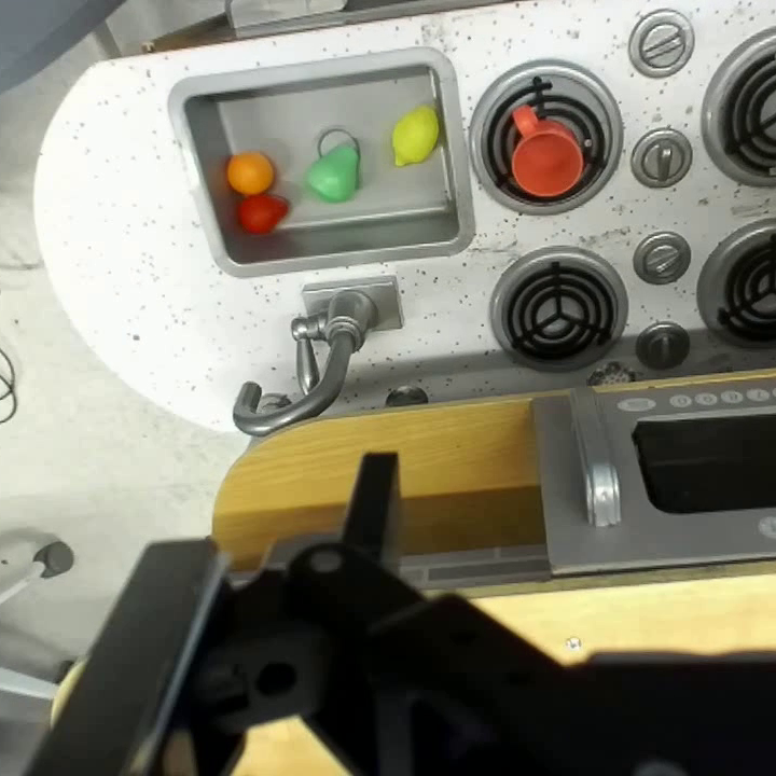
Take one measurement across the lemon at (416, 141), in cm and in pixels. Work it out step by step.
Real span ≈ 4.6 cm
Opposite edges: (412, 110), (420, 162)
Span in the image = sqrt((420 - 412)^2 + (162 - 110)^2) = 53 px
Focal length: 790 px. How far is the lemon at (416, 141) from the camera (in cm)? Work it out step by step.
Distance = focal length * real span / span in the image = 790 * 4.6 / 53 = 68.6 cm
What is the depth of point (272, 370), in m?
0.802
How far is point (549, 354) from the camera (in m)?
0.775
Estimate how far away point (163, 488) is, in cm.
157.7
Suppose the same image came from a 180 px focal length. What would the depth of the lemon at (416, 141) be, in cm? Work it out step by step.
Distance = focal length * real span / span in the image = 180 * 4.6 / 53 = 15.6 cm
